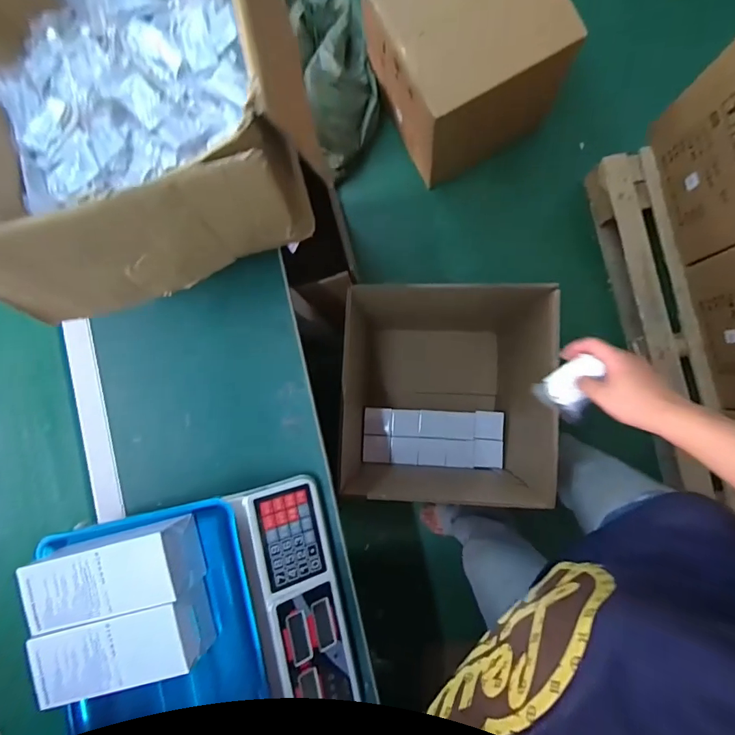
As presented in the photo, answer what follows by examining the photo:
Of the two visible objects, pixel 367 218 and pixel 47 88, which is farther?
pixel 367 218

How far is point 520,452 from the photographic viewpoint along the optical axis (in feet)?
3.845

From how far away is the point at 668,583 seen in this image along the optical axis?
287 millimetres

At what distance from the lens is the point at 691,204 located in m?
1.148

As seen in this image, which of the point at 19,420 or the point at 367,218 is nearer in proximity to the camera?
the point at 19,420

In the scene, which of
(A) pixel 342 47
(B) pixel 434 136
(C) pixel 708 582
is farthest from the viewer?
(A) pixel 342 47

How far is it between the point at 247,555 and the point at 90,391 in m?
0.364

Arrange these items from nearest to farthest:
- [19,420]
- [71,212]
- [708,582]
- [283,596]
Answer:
[708,582]
[71,212]
[283,596]
[19,420]

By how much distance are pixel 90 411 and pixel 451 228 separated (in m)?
1.125

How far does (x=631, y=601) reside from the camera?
27.0cm

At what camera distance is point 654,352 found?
1244 millimetres

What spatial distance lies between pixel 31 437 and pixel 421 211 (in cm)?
116.5

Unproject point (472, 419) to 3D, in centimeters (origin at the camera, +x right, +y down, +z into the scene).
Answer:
(28.0, 13.8, 120.1)

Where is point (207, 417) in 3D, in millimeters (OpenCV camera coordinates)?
(-244, 77, 688)

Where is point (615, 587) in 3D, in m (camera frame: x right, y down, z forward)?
(0.161, 0.143, 0.293)

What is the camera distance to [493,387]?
54.22 inches

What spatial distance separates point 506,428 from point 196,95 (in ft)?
3.228

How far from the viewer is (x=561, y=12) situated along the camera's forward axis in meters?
1.030

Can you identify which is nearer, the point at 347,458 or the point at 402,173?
the point at 347,458

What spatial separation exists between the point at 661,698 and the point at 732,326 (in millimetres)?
1211

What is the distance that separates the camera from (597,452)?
1.140 m

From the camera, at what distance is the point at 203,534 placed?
0.535 meters

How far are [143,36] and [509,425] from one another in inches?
42.08
